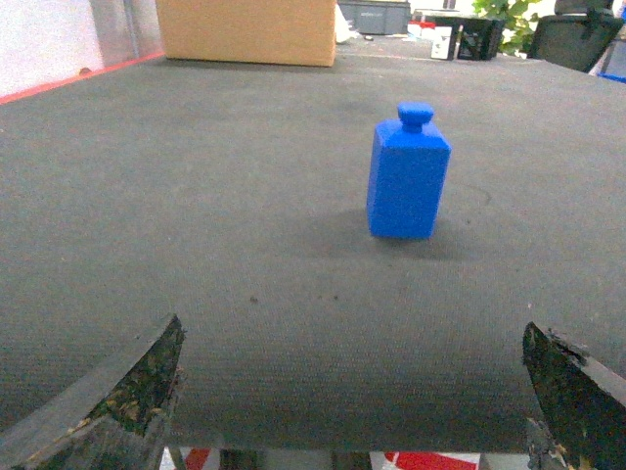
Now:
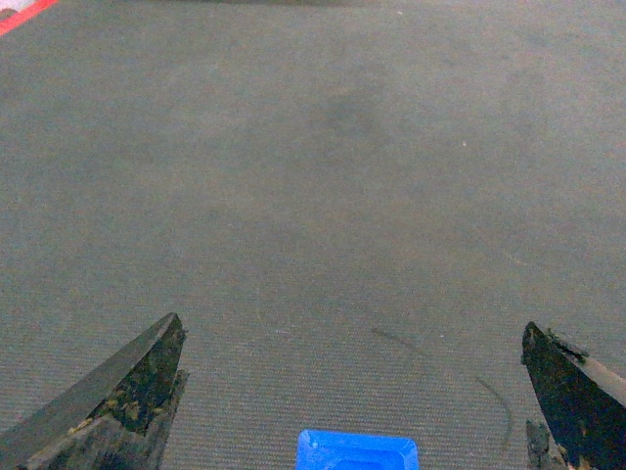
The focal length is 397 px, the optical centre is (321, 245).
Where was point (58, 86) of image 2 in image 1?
[142, 96]
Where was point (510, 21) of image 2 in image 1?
[459, 81]
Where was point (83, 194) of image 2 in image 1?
[183, 129]
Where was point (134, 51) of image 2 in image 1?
[191, 85]
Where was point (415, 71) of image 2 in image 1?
[397, 96]
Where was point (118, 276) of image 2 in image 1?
[223, 152]
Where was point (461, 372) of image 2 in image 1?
[457, 178]
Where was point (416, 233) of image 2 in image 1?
hidden
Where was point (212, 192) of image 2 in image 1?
[273, 129]
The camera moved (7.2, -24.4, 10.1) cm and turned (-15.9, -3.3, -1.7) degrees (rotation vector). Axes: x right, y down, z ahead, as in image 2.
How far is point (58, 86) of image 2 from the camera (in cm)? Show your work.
In image 1: (142, 96)
Lens distortion: small
With the camera's turn undone = (142, 96) rotated by (15.9, 3.3, 1.7) degrees = (149, -48)
Disparity in y = -48 - 86 = -134 px
Pixels from centre = -48 - 245 = -293 px
Depth = (focal length * move down - pixels from centre * move ahead) / disparity = (397 * (-24.4) - (-293) * 10.1) / (-134) = (-9686.8 - (-2959.3)) / (-134) = -6727.5 / (-134) = 50.2 cm
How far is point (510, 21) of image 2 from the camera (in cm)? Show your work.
In image 1: (459, 81)
Lens distortion: small
With the camera's turn undone = (459, 81) rotated by (15.9, 3.3, 1.7) degrees = (521, -70)
Disparity in y = -70 - 21 = -91 px
Pixels from centre = -70 - 245 = -315 px
Depth = (focal length * move down - pixels from centre * move ahead) / disparity = (397 * (-24.4) - (-315) * 10.1) / (-91) = (-9686.8 - (-3181.5)) / (-91) = -6505.3 / (-91) = 71.5 cm
